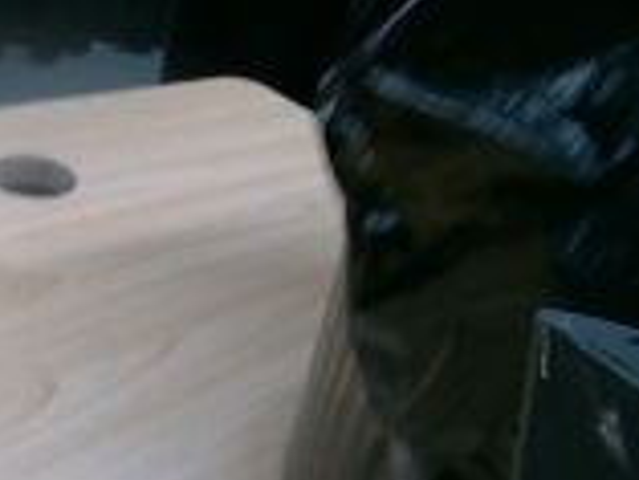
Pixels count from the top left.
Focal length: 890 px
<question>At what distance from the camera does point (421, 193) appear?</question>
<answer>approximately 0.138 m</answer>
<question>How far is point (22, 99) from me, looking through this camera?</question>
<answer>approximately 2.073 m</answer>
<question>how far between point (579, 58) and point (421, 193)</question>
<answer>approximately 0.027 m</answer>
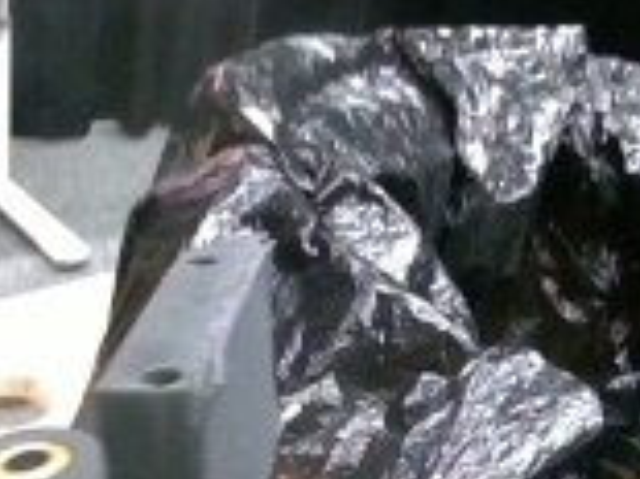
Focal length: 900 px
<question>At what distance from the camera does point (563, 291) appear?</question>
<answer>approximately 0.264 m</answer>
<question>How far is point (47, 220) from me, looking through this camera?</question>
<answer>approximately 1.846 m</answer>
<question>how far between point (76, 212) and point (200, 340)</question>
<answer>approximately 1.955 m</answer>
